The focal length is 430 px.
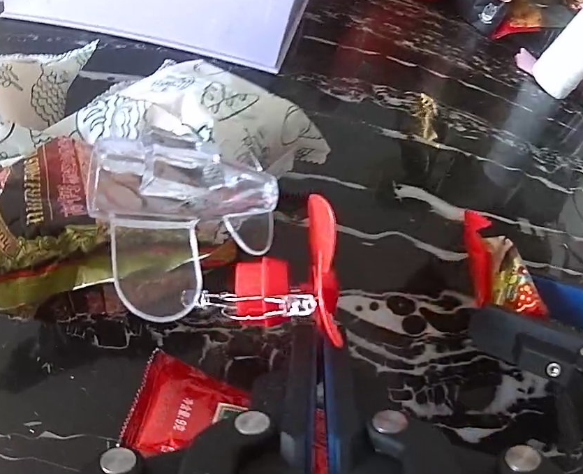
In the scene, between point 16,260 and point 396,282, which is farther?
point 396,282

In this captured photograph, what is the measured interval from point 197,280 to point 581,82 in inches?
18.63

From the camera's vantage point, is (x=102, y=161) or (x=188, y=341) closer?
(x=102, y=161)

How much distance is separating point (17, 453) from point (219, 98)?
14.7 centimetres

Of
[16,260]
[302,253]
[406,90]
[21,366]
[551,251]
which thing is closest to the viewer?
[16,260]

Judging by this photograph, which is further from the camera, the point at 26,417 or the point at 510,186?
the point at 510,186

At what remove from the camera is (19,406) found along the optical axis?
119 mm

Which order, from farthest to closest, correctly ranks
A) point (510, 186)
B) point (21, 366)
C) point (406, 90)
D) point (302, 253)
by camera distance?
point (406, 90)
point (510, 186)
point (302, 253)
point (21, 366)

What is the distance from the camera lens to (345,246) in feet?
0.636

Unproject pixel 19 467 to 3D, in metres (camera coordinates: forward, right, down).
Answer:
(0.107, -0.092, 0.077)

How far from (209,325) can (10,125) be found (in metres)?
0.110

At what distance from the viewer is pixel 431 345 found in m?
0.173

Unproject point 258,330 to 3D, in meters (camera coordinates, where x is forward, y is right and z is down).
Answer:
(0.160, -0.013, 0.035)

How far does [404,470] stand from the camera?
0.066 m

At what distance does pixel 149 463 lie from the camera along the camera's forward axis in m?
0.071

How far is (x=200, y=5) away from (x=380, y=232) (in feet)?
0.563

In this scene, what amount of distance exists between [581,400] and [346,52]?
283 mm

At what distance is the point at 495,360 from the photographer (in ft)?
0.573

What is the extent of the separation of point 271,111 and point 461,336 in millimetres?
128

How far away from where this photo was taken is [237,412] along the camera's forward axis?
132 millimetres

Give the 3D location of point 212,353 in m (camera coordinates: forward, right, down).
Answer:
(0.150, -0.029, 0.042)

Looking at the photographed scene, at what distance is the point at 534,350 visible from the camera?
12.5cm

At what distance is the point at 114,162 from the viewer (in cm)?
11.7
